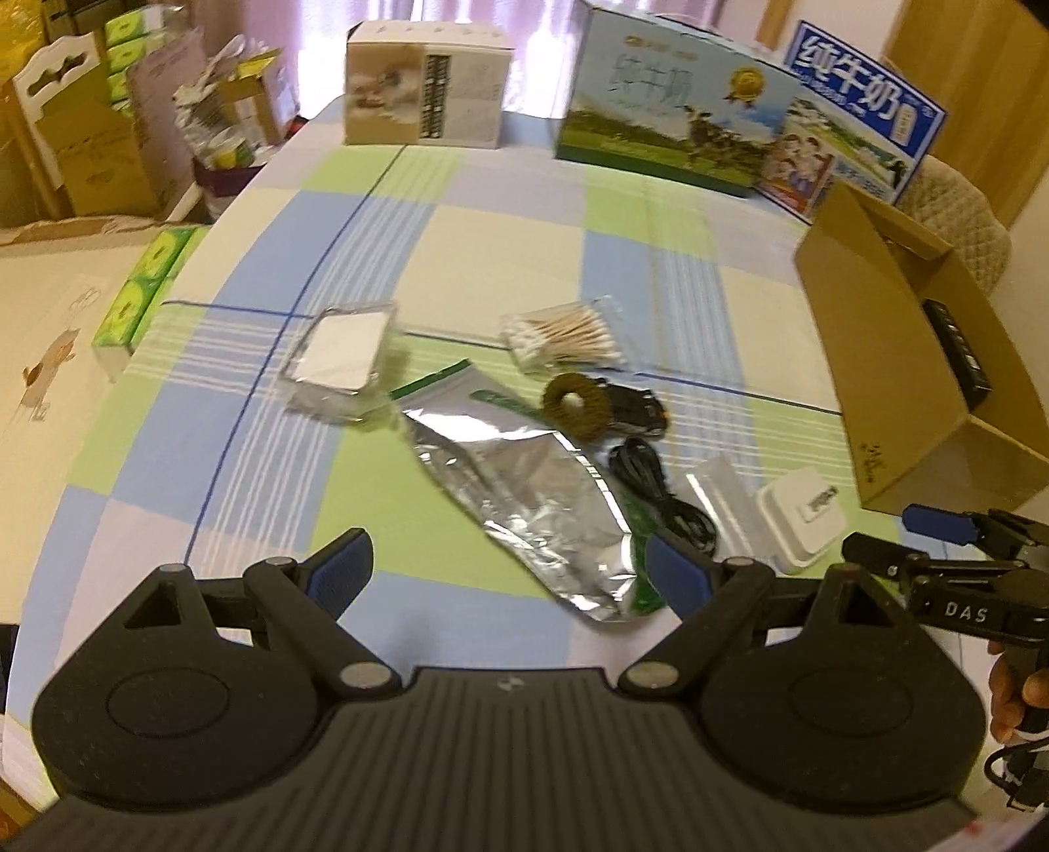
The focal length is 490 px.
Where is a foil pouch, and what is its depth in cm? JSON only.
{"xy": [522, 480], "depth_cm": 26.0}
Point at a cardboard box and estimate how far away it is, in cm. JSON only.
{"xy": [869, 264], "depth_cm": 34.8}
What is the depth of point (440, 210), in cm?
43.9
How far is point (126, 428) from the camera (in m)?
0.265
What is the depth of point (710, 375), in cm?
37.3
